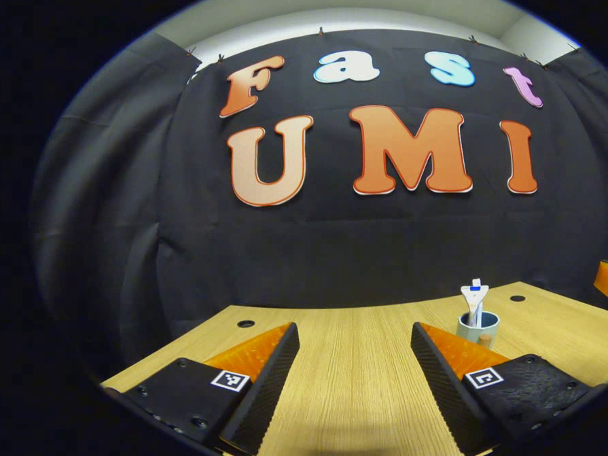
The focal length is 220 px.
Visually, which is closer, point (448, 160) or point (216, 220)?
point (448, 160)

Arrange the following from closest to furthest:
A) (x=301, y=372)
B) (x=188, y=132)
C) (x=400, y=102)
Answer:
(x=301, y=372)
(x=400, y=102)
(x=188, y=132)

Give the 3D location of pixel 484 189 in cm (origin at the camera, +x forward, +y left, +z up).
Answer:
(39.3, -43.6, 11.6)

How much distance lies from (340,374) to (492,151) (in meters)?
0.680

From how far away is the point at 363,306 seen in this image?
1.690 feet

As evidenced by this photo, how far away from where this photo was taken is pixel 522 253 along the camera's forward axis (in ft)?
1.236

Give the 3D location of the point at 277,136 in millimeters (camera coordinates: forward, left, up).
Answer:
(514, 78, 263)

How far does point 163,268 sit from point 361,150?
0.703 meters

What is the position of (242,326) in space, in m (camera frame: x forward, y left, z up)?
(0.481, 0.167, -0.274)

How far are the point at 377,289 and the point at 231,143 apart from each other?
58.7cm

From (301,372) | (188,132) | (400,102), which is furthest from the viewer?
(188,132)

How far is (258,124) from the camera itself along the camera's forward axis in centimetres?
52.2

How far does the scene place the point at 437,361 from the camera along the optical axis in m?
0.074

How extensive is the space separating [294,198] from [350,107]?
0.299 metres

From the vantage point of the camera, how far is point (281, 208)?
52.9cm

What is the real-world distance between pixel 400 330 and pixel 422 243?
237 mm

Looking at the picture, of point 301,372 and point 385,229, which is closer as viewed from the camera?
point 301,372

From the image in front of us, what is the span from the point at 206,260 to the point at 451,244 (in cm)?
66.4

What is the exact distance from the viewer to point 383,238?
0.480 metres

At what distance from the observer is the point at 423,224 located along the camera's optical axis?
1.476ft

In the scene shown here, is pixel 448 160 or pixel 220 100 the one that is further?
pixel 220 100

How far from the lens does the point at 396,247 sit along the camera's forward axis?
1.552 feet

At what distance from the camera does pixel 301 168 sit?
0.504 meters
